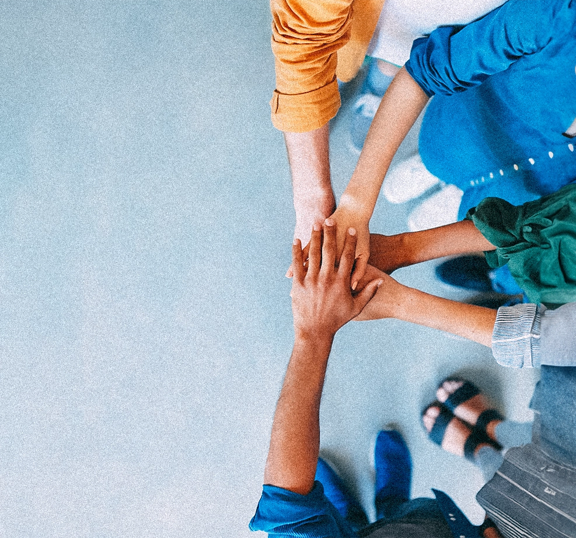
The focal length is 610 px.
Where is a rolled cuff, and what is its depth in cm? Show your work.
Pixel: (305, 108)
Opposite edges: (272, 118), (339, 98)
Apparent size = sqrt((339 - 272)^2 + (118 - 98)^2) = 70 px
Physical size ≈ 12.5 cm
Distance = focal length * physical size / apparent size = 610 * 12.5 / 70 = 108.9 cm
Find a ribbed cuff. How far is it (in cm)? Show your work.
Pixel: (517, 336)
Opposite edges: (516, 367), (519, 304)
Apparent size = sqrt((519 - 516)^2 + (367 - 304)^2) = 63 px
Physical size ≈ 11.5 cm
Distance = focal length * physical size / apparent size = 610 * 11.5 / 63 = 111.3 cm
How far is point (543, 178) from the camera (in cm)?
112.1
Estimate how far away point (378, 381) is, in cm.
152.6
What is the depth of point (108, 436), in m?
1.487
